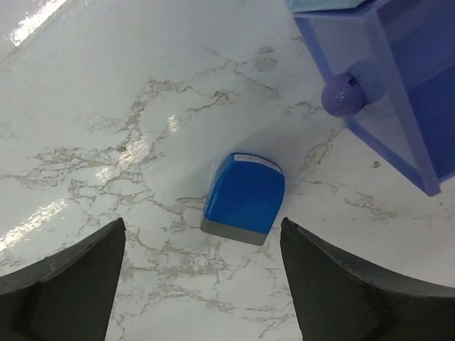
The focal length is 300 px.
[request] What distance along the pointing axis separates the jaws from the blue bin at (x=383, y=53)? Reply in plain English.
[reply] For the fingertips to be even with the blue bin at (x=383, y=53), the arm must advance 0.006 meters.
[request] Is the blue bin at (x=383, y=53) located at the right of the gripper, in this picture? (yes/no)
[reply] Yes.
